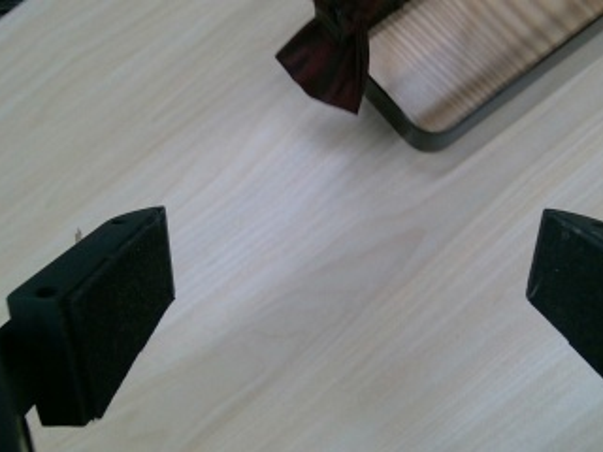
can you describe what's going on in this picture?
it's a close-up view looking down at a pale, wood-grained surface, with dark gripper jaws at the left and right edges. near the top there's a piece of dark reddish fabric beside a rounded corner of something with a dark rim and a striped brownish inside.

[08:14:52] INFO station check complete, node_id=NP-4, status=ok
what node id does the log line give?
it's NP-4

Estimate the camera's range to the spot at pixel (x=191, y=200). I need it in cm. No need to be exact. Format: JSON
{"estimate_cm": 29}

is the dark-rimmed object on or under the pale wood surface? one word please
on

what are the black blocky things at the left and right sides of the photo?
they look like the jaws of the gripper.

